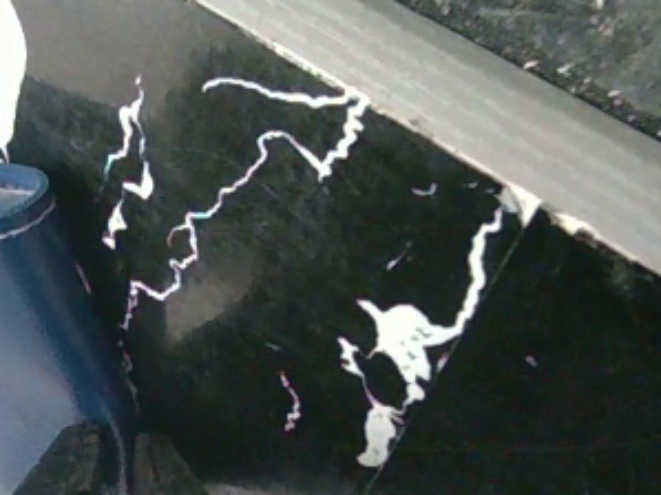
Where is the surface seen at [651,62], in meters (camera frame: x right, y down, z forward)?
(0.026, -0.015, 0.089)

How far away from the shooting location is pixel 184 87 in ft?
0.347

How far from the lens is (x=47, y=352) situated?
0.130 m

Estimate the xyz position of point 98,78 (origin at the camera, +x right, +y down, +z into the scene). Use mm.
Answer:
(-28, -20, 113)

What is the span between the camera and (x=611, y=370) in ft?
0.302

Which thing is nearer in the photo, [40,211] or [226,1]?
[226,1]

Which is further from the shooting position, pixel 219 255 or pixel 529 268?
pixel 219 255

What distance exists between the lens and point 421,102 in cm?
9.3

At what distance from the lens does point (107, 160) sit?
0.119 metres

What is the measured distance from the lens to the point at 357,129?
9.5 centimetres

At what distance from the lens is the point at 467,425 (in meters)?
0.105

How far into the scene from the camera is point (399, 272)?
101 mm

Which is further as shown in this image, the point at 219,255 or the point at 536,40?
the point at 219,255

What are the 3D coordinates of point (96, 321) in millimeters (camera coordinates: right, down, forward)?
(-33, 10, 133)

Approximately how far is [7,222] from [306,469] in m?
0.051

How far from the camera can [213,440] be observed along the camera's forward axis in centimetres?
13.4

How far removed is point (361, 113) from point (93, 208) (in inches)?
1.84

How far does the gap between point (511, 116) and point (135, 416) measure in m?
0.076

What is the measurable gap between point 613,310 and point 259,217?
3.9 centimetres

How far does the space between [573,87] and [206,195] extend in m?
0.041
